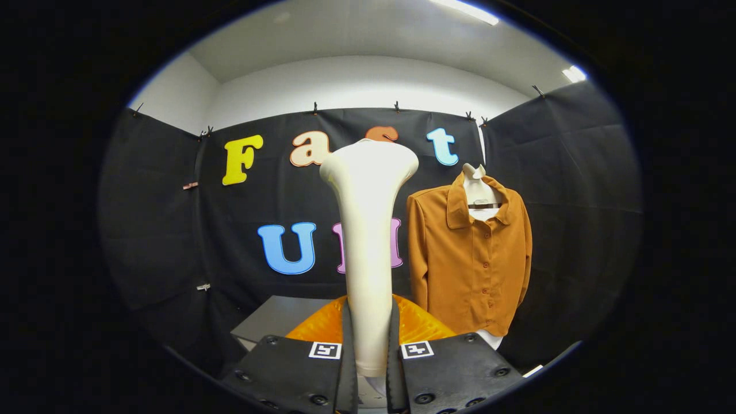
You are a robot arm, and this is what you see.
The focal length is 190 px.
Prompt: i need the depth for the cream garment steamer near [368, 230]
Response: 0.122 meters

Prompt: From where the camera is, is the brown button-up shirt near [468, 259] the more distant one compared to pixel [312, 122]?
Response: no

Prompt: Is pixel [503, 123] nearer the camera than pixel [481, 255], or is it the reverse?
Response: pixel [481, 255]

Prompt: How far does the camera sit from the white mannequin form near [479, 198]?
Response: 0.471 meters

Prompt: Tell me the distance between the cream garment steamer near [368, 230] and the white mannequin form near [479, 198].
Response: 0.471 meters

Prompt: I wonder if pixel [514, 171] is further away from the camera than pixel [388, 76].
Response: no

Prompt: If I'm looking through this camera, how far away is pixel [340, 262]?
Response: 0.944 meters

Prompt: Looking at this photo, what's the depth of pixel [455, 126]?
Response: 1.069 meters

